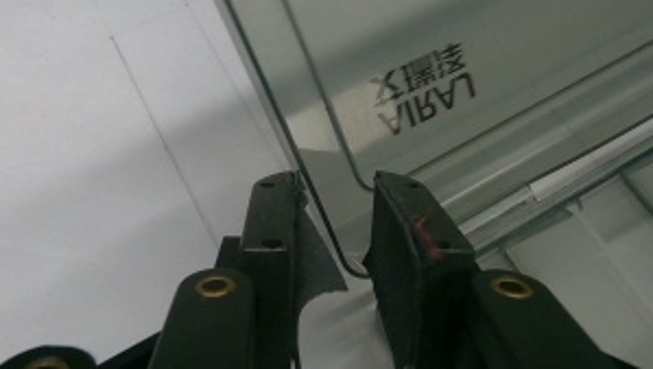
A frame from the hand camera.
What's the z-distance of the point at (271, 64) from the camera?
Answer: 16.7 cm.
Check whether the distance from the camera to the point at (426, 116) exceeds 40 cm. (Y/N)
Answer: N.
What distance is the point at (468, 201) from the camera at?
Answer: Looks like 14.4 cm.
In terms of depth, which comes first from the camera: the point at (507, 33) or the point at (322, 332)?
Answer: The closer one is the point at (322, 332).
How far do you reckon the point at (426, 116) is from the point at (322, 332)?
Answer: I get 7.7 cm.
